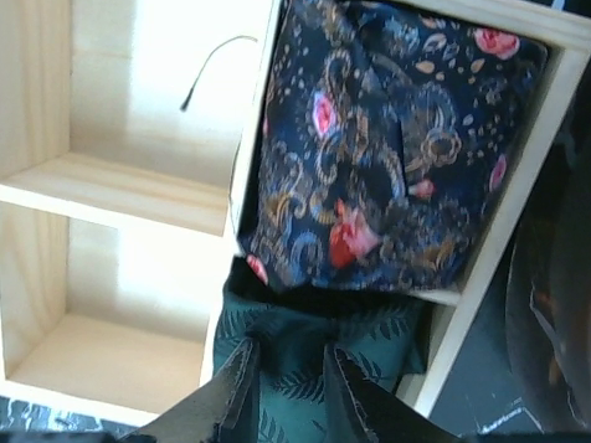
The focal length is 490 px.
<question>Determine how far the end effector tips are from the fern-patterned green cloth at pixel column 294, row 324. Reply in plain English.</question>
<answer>Measured from the fingertips, the fern-patterned green cloth is 0.009 m away.</answer>
